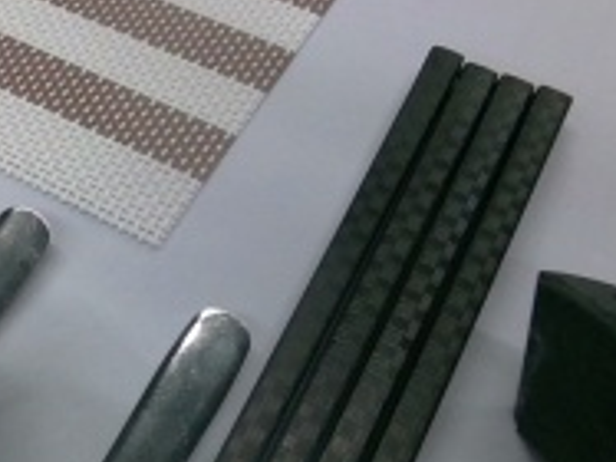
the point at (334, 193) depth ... 12.3 cm
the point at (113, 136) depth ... 12.3 cm
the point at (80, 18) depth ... 13.7 cm
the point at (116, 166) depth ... 12.0 cm
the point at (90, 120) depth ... 12.5 cm
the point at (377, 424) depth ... 9.9 cm
